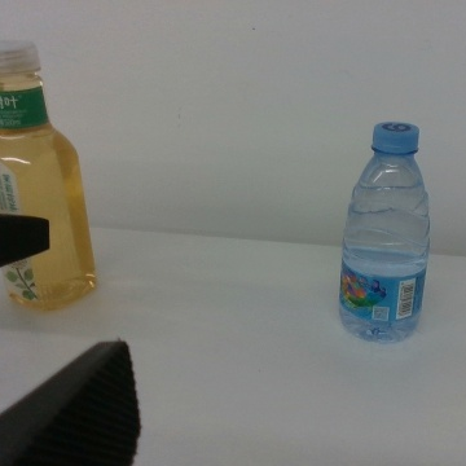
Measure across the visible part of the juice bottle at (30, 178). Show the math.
Physical span ≈ 21.1 cm
Edge pixels: (2, 42), (58, 308)
Span in pixels = √((58 − 2)² + (308 − 42)²) = 272 px
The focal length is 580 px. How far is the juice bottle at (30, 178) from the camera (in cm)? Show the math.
Depth = focal length × physical span ÷ span in pixels = 580 × 21.1 ÷ 272 = 45.0 cm
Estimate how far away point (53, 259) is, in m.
0.47
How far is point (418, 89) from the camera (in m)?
0.60
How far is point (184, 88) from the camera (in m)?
0.62
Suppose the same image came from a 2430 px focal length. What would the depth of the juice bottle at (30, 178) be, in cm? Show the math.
Depth = focal length × physical span ÷ span in pixels = 2430 × 21.1 ÷ 272 = 188.5 cm
